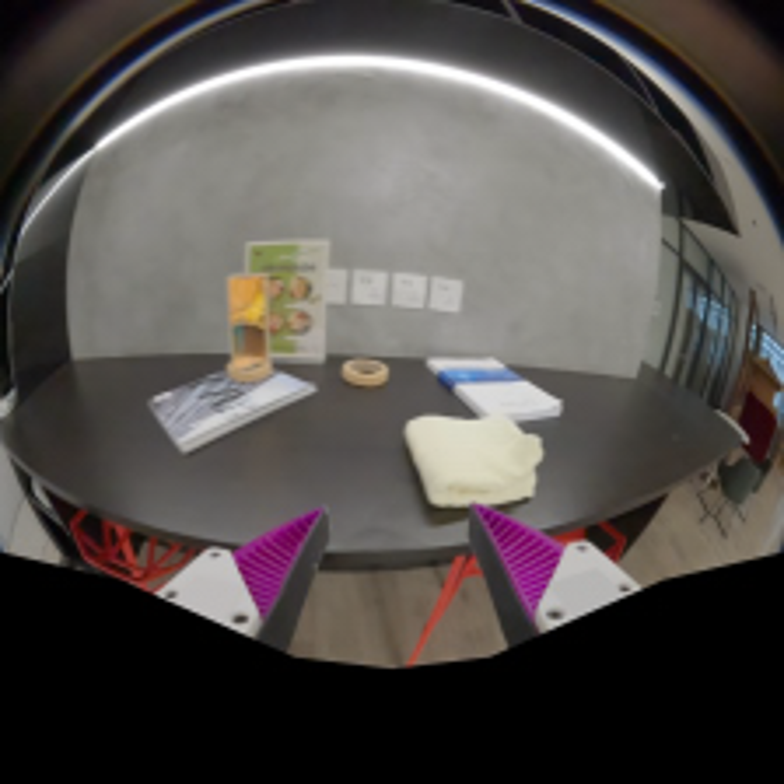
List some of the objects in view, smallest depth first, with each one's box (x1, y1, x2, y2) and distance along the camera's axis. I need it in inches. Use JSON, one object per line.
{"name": "pale yellow cloth", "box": [402, 416, 542, 508], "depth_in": 15.4}
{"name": "white blue book", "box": [150, 371, 315, 452], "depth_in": 18.6}
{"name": "orange phone stand", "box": [228, 273, 273, 382], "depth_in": 21.8}
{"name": "green white poster", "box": [245, 242, 329, 360], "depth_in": 26.6}
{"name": "white blue book", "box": [427, 357, 564, 420], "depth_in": 26.9}
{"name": "wooden ring", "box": [343, 360, 388, 388], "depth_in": 28.8}

